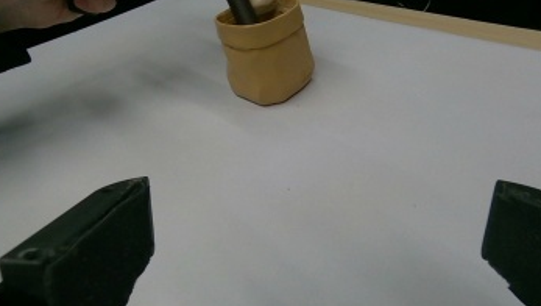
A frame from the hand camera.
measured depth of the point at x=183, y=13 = 0.559 m
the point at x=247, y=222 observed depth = 0.224 m
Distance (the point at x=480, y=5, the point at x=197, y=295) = 1.544 m
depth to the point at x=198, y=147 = 0.292 m
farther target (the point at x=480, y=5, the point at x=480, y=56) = The point at x=480, y=5
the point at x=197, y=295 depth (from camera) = 0.192 m
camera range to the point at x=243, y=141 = 0.287 m
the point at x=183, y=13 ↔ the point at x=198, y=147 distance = 0.356 m
